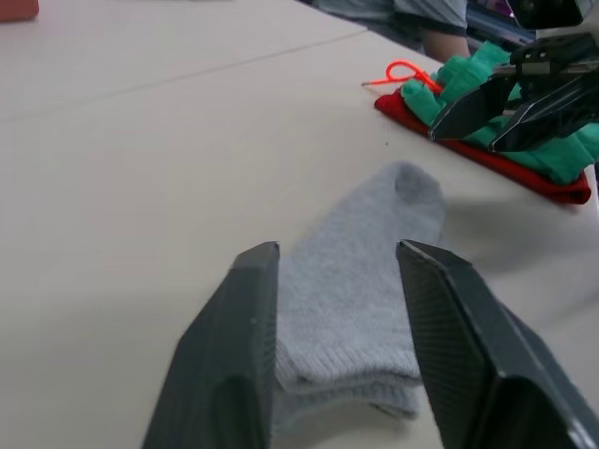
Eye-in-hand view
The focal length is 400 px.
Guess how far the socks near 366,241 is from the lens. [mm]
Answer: Along the camera's viewing axis, the socks near 366,241 is 224 millimetres out.
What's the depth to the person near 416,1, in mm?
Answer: In this image, the depth of the person near 416,1 is roughly 907 millimetres.
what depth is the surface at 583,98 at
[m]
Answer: The estimated depth of the surface at 583,98 from the camera is 0.247 metres.
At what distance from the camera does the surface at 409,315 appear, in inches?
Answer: Along the camera's viewing axis, the surface at 409,315 is 3.6 inches out.
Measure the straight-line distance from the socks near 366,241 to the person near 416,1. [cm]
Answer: The socks near 366,241 and the person near 416,1 sit about 89.5 centimetres from each other.
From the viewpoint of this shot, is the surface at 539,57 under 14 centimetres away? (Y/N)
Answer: N.
